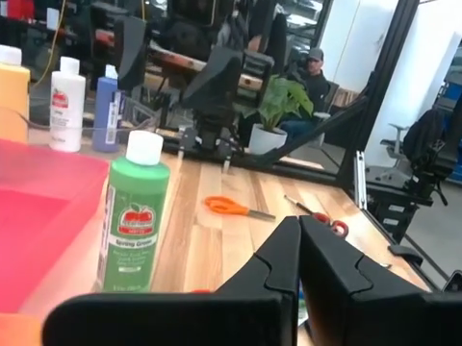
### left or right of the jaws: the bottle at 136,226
Left.

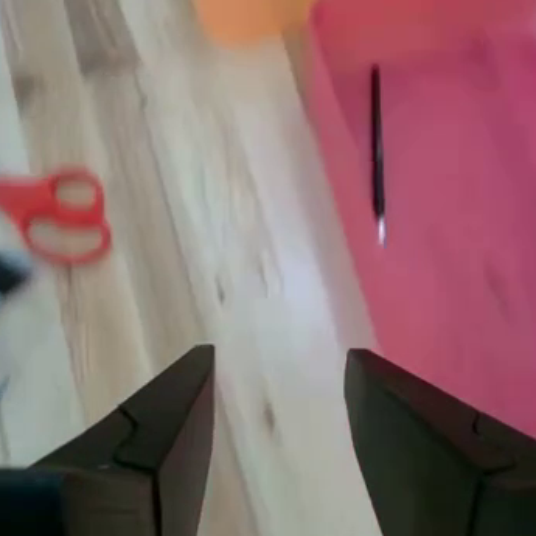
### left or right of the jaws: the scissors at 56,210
Left.

